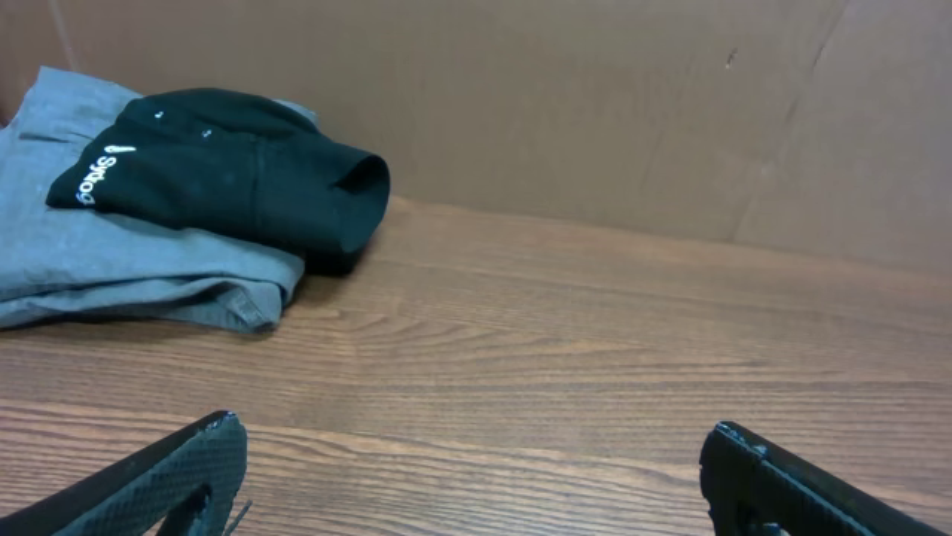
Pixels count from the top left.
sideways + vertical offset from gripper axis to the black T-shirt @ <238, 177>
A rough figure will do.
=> left by 19 centimetres and down by 3 centimetres
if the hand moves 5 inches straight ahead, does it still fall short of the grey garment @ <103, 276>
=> yep
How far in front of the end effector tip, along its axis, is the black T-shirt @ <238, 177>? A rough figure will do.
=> about 30 centimetres
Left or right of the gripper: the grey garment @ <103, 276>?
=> left
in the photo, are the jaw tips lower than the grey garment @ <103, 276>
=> yep
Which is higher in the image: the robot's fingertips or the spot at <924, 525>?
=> the robot's fingertips
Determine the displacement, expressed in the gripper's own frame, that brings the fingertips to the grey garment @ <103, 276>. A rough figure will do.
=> left by 24 centimetres, down by 7 centimetres and forward by 21 centimetres
